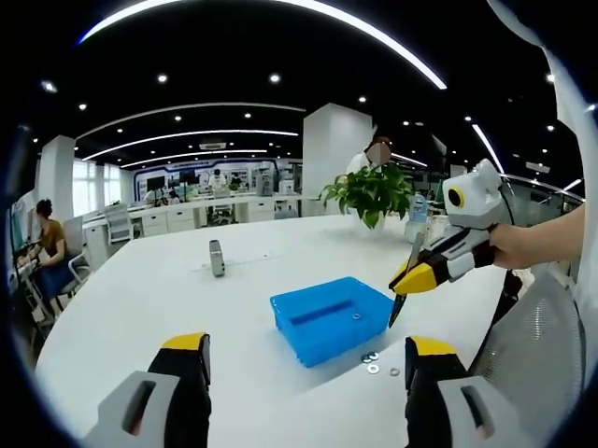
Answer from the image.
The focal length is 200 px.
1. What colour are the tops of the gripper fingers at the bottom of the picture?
Yellow and black
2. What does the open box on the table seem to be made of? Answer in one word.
Plastic
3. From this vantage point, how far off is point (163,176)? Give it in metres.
The distance from the camera to point (163,176) comes out to 3.79 m.
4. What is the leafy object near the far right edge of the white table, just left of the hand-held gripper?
It is a green plant with broad leaves.
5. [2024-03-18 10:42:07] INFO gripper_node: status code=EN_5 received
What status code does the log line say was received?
The log line says the status code received was EN_5.
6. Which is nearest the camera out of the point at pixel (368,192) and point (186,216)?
Between the point at pixel (368,192) and point (186,216), the one closer to the camera is the point at pixel (368,192).
